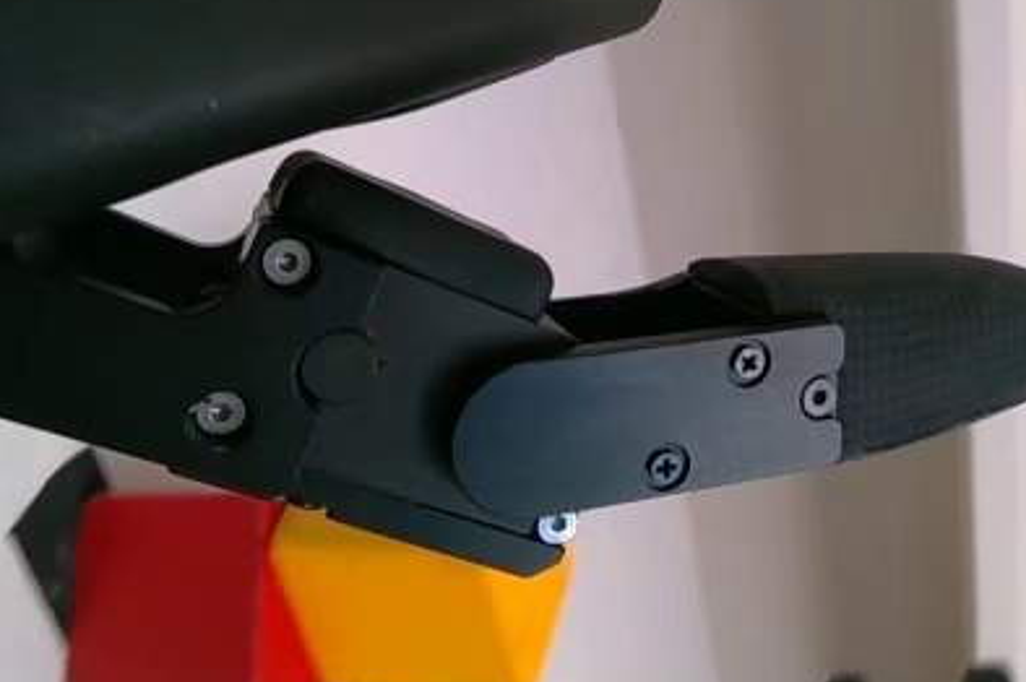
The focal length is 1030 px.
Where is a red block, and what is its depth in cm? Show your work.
Location: (186, 631)
Edge pixels: (74, 610), (290, 610)
Size in the image = 290 - 74 = 216 px
Real size ≈ 4.4 cm
Depth = focal length × real size / size in the image = 1030 × 4.4 / 216 = 21.0 cm
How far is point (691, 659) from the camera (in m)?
0.680
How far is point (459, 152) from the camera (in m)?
0.397
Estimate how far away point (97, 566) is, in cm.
20.6
